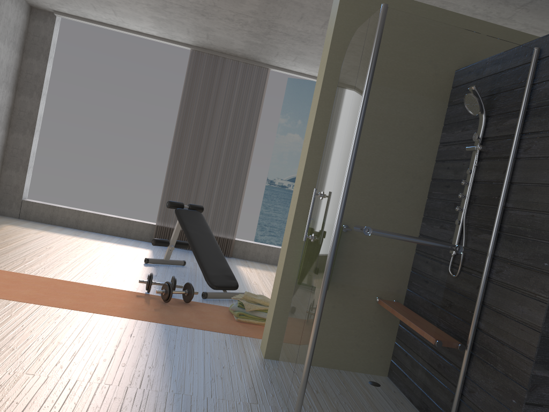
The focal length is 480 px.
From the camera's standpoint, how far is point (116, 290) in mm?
3991

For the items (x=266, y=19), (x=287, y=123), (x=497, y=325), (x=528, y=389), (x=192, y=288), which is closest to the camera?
(x=528, y=389)

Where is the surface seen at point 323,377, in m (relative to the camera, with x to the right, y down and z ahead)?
(0.24, 0.84, 2.32)

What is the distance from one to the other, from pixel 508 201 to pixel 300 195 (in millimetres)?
1234

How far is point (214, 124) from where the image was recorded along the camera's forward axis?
662 cm

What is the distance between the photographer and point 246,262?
265 inches

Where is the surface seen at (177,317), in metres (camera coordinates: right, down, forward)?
(-0.74, 0.85, 3.61)

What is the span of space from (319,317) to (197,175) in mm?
4619

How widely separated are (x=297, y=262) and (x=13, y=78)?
4997 mm

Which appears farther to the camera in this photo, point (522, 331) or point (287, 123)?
point (287, 123)

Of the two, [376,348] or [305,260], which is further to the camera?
[305,260]

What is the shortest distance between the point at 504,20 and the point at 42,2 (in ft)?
17.3

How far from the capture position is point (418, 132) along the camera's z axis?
90.8 inches

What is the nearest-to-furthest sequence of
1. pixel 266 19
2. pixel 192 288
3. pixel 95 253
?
1. pixel 192 288
2. pixel 266 19
3. pixel 95 253

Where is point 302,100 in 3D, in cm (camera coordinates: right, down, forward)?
(217, -831, 3731)

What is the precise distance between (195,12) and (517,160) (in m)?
3.84

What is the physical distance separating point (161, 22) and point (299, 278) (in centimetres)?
421

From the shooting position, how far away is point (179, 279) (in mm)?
4843

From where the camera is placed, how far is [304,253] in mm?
2749

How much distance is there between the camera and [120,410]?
2141 mm

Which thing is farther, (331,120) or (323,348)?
(331,120)

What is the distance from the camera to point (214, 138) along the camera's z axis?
6.65 metres

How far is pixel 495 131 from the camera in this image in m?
2.37
